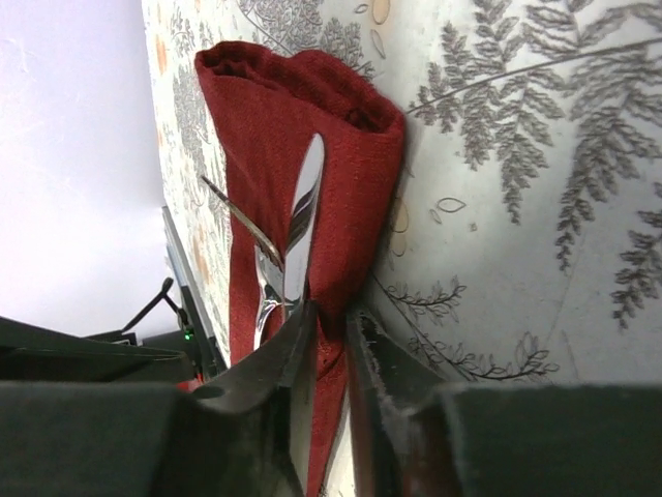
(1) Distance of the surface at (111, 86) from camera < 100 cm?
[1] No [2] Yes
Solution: [2] Yes
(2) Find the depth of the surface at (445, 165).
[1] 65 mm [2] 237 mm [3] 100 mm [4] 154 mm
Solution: [3] 100 mm
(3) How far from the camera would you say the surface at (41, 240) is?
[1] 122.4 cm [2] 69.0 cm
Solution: [2] 69.0 cm
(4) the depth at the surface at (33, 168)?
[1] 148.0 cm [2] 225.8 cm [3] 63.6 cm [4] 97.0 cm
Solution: [3] 63.6 cm
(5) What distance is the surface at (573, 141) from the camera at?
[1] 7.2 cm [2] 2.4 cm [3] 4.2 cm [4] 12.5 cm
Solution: [1] 7.2 cm
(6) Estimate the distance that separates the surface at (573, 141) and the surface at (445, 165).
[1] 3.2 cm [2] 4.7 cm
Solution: [1] 3.2 cm
